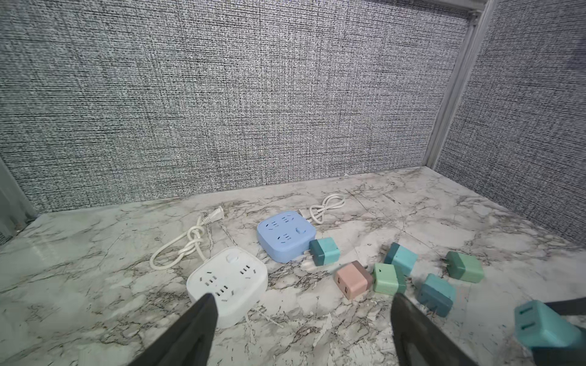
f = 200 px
Quick one: is the teal plug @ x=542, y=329 farther from the lens than the white power strip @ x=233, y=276, or closer?
closer
In the photo, is the white power strip further right or further left than the teal plug?
left
which vertical way in the frame should the gripper move to line up with the teal plug?
down
